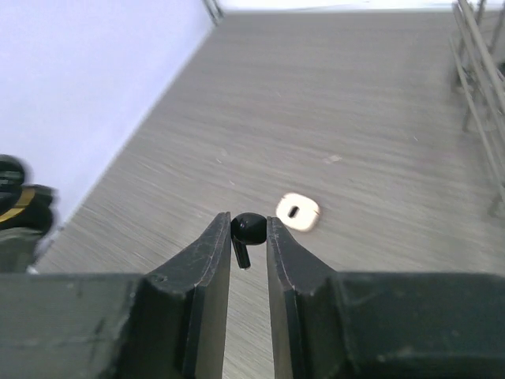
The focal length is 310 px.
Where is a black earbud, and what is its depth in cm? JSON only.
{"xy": [251, 227], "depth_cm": 14.4}
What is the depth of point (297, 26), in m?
0.634
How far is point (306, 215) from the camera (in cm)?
39.6
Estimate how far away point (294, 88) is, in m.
0.548
